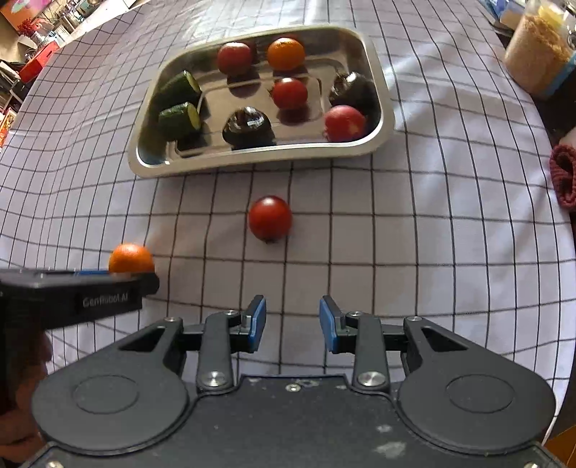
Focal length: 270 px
Prompt: Depth estimate for pixel (102, 191), please.
Response: The depth is 26 cm.

Prompt: Which is nearer in depth, pixel (272, 212) or pixel (232, 70)?
Response: Pixel (272, 212), it seems.

Prompt: How far away from the viewer does pixel (410, 75) sit?
Response: Roughly 24 cm from the viewpoint.

Prompt: Camera distance of pixel (86, 265)?
Response: Looks like 24 cm.

Prompt: Find the depth of pixel (140, 169).
Response: Roughly 22 cm from the viewpoint.

Prompt: Say the depth of pixel (358, 165).
Response: 23 cm from the camera.

